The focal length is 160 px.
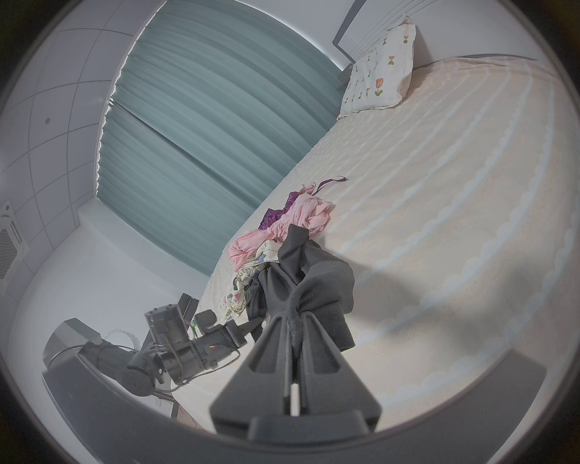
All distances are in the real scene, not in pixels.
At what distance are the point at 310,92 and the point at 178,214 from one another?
2.070 meters

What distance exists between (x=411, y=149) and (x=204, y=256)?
2.628 metres

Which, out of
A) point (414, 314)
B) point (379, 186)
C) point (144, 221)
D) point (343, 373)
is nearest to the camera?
point (343, 373)

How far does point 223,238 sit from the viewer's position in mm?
2039

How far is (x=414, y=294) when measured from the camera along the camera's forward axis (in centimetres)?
14.0

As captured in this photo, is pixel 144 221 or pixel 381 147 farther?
pixel 144 221

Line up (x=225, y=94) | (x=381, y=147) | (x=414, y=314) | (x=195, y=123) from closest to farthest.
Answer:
(x=414, y=314)
(x=381, y=147)
(x=225, y=94)
(x=195, y=123)

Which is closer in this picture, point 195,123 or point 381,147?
point 381,147

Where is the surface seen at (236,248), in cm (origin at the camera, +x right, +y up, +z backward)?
(-16.7, -4.9, -47.2)

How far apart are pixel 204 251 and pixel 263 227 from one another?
2.041 meters

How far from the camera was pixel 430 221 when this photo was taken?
0.544 feet

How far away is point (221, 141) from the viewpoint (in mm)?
1340

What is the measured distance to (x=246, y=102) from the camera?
45.01 inches

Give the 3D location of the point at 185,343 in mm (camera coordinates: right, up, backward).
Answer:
(-162, -171, -183)

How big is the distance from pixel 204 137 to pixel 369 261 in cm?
176.3

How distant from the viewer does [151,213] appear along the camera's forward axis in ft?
5.875

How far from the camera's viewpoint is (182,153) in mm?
1378

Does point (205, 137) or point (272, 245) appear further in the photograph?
point (205, 137)

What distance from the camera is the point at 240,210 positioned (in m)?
1.792

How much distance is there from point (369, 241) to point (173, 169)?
2052mm

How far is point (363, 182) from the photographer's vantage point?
0.340 metres

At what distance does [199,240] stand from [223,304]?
1.920 meters

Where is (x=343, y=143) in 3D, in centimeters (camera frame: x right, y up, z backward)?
(23.4, 38.4, -60.0)
